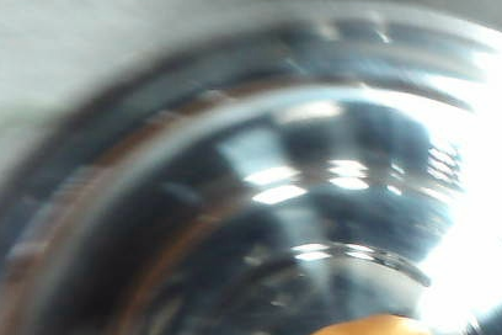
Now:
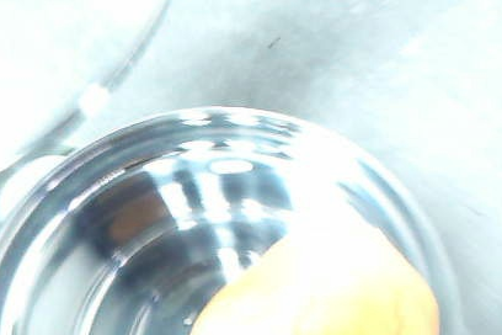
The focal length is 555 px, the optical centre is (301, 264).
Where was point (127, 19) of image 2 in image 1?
out of view
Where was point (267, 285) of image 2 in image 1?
moved
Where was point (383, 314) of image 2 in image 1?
moved
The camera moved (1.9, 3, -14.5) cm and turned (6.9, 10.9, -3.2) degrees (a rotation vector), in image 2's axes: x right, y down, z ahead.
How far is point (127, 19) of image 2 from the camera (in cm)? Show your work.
Match in image 1: out of view, so can't triangulate
Depth ~ 50.0 cm
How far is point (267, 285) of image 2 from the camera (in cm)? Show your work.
Match in image 1: it moved, so can't triangulate
Depth ~ 10.2 cm
